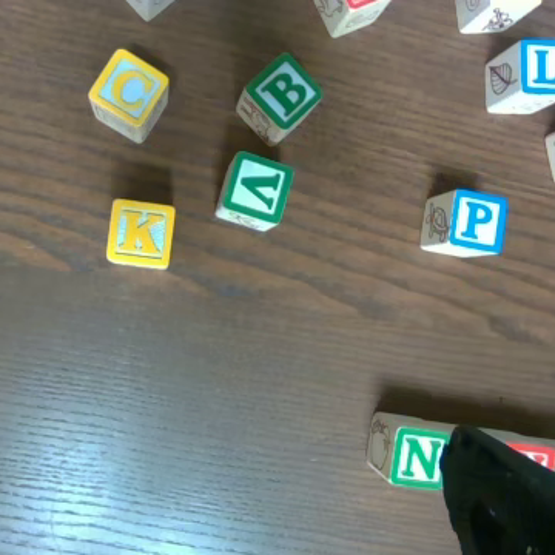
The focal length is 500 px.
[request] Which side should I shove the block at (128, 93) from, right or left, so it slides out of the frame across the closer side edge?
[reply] Right
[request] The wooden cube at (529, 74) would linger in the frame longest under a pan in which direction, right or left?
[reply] Right
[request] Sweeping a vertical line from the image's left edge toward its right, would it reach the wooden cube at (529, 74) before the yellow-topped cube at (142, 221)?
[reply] No
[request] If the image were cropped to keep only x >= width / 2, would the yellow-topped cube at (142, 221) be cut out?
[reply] Yes
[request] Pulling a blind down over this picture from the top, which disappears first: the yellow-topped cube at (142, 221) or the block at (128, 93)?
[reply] The block
